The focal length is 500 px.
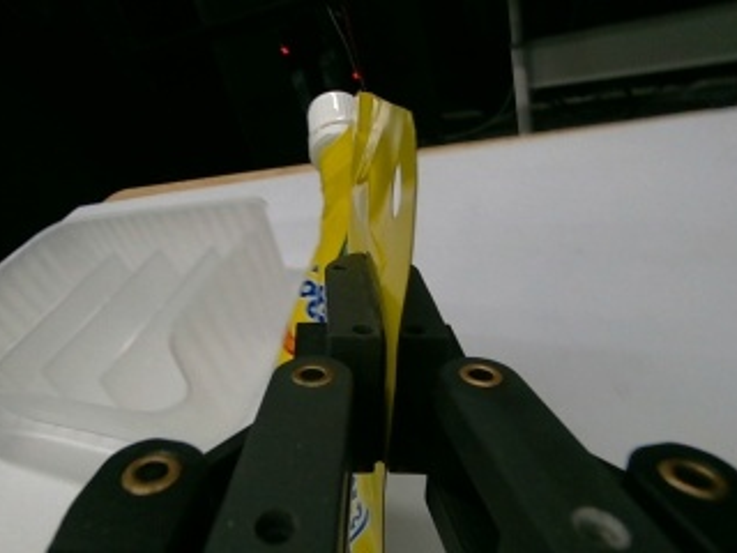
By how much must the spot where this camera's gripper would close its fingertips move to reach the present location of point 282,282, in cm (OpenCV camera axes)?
(-5.6, -0.3, 21.4)

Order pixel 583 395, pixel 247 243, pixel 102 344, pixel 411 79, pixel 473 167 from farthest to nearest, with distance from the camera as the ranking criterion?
pixel 411 79
pixel 473 167
pixel 102 344
pixel 247 243
pixel 583 395

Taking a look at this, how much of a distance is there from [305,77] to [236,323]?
5.806 ft

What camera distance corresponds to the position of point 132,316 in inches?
13.92

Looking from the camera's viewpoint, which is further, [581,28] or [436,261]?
[581,28]

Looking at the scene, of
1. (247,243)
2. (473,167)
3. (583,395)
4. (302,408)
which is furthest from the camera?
(473,167)

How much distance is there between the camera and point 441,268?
35.9cm

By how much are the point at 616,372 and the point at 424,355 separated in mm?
211

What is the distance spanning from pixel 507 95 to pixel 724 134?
65.09 inches

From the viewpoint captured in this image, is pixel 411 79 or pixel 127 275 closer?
pixel 127 275

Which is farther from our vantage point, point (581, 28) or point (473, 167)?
point (581, 28)

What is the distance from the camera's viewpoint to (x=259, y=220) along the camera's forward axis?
0.299 meters

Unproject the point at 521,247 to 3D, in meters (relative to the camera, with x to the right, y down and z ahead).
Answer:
(0.104, -0.020, 0.353)

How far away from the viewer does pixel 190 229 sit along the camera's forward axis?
1.147ft

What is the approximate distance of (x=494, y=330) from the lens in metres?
0.299

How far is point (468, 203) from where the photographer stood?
41.5 centimetres

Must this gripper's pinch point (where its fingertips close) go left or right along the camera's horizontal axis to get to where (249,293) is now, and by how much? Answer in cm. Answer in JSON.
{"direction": "left", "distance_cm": 6.9}

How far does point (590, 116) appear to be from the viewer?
186.9cm

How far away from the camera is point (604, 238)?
337 mm

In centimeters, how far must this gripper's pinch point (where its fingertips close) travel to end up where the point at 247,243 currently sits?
18.9

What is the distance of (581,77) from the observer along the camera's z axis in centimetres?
156.3

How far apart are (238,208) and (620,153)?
0.300 m

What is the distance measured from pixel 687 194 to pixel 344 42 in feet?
5.983

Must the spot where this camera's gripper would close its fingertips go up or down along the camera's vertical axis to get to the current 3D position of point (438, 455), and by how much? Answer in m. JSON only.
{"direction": "down", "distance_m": 0.021}

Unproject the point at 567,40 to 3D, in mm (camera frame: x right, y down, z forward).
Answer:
(578, -691, 1512)

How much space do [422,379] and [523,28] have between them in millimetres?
1688

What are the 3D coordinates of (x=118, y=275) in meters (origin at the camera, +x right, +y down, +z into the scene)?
(-0.198, -0.001, 0.379)
